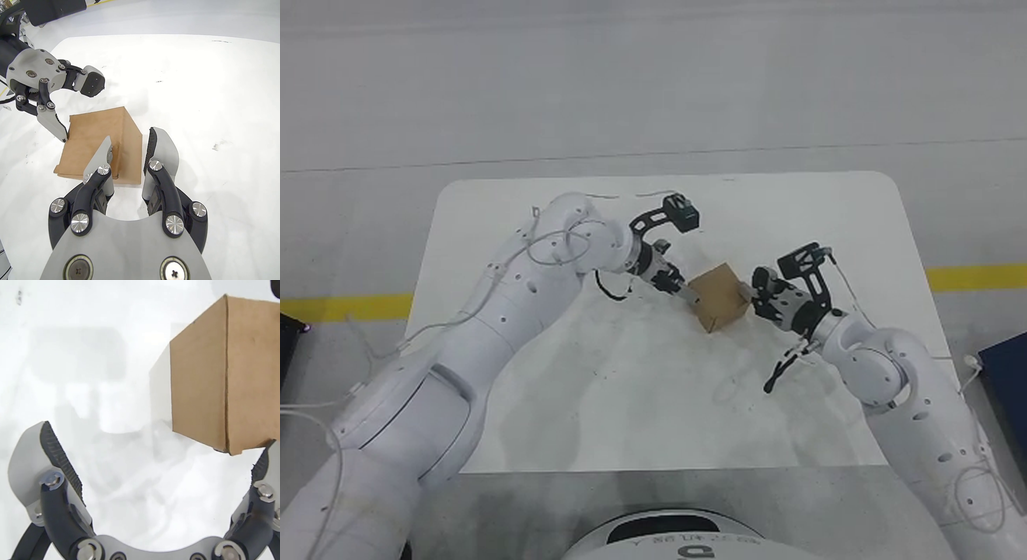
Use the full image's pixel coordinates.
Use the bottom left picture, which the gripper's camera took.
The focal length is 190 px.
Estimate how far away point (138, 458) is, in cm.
16.9
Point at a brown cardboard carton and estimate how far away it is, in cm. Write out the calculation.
Position in the image: (251, 374)
Edge pixels: (250, 299), (250, 449)
Size in pixels = 449 - 299 = 150 px
True size ≈ 7.8 cm
Depth = focal length * true size / size in pixels = 190 * 7.8 / 150 = 9.9 cm
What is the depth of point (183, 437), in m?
0.179
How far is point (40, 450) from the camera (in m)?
0.080
